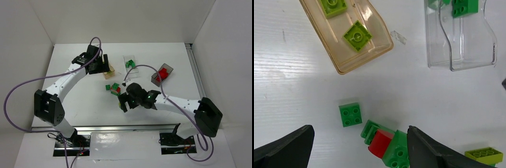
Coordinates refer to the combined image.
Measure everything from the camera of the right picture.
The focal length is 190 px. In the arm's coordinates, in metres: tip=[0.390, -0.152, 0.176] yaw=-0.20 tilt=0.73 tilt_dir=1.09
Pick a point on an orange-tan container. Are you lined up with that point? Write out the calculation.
Orange-tan container: pixel (355, 57)
Where the gripper would land if lowered vertically: (336, 101)
Error right in the picture ≈ 0.030 m
Error up in the picture ≈ 0.069 m
Picture right, in the arm's axes = (cos(yaw), sin(yaw)) = (cos(-0.20), sin(-0.20)) = (0.980, -0.199)
Picture up, in the arm's axes = (-sin(yaw), cos(yaw)) = (0.199, 0.980)
Move = error right × picture right + error up × picture up = 0.030 × (0.980, -0.199) + 0.069 × (0.199, 0.980) = (0.043, 0.062) m
Goal = tip + move = (0.390, -0.152) + (0.043, 0.062) = (0.433, -0.090) m
Distance to move = √(0.043² + 0.062²) = 0.075 m
Lined up (within 0.02 m)? 0.075 ≥ 0.02, so no
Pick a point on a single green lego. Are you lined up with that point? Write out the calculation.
Single green lego: pixel (351, 115)
Where the gripper would land if lowered vertically: (336, 101)
Error right in the picture ≈ 0.020 m
Error up in the picture ≈ -0.019 m
Picture right, in the arm's axes = (cos(yaw), sin(yaw)) = (cos(-0.20), sin(-0.20)) = (0.980, -0.199)
Picture up, in the arm's axes = (-sin(yaw), cos(yaw)) = (0.199, 0.980)
Move = error right × picture right + error up × picture up = 0.020 × (0.980, -0.199) + (-0.019) × (0.199, 0.980) = (0.016, -0.023) m
Goal = tip + move = (0.390, -0.152) + (0.016, -0.023) = (0.406, -0.175) m
Distance to move = √(0.016² + (-0.023)²) = 0.028 m
Lined up (within 0.02 m)? 0.028 ≥ 0.02, so no
